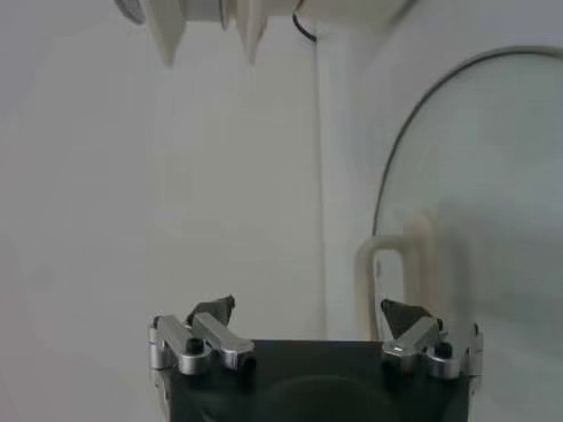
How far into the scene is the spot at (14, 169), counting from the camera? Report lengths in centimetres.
about 55 centimetres

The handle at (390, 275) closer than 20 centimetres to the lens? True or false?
false

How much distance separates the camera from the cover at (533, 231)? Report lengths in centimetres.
about 18 centimetres

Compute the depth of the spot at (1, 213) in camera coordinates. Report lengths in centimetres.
about 55 centimetres

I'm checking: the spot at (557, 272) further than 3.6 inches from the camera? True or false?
true

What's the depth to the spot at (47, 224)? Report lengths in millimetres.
about 551 millimetres

